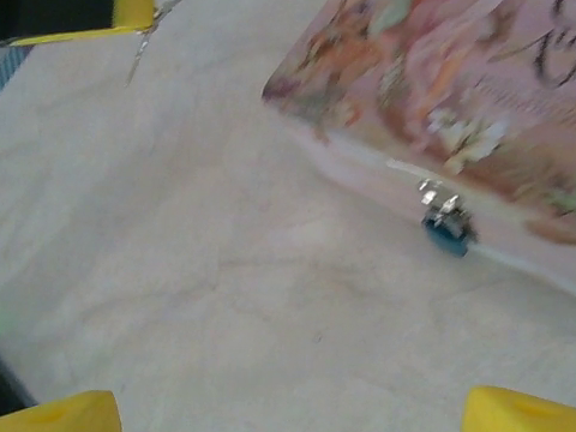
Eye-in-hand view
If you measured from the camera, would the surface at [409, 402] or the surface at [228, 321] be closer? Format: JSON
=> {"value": "surface at [409, 402]"}
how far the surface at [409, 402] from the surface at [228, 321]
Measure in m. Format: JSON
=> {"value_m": 0.131}
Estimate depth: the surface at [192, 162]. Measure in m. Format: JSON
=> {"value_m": 0.401}
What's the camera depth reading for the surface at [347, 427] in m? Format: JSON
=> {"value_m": 0.267}
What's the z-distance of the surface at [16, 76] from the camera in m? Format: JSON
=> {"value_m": 0.573}
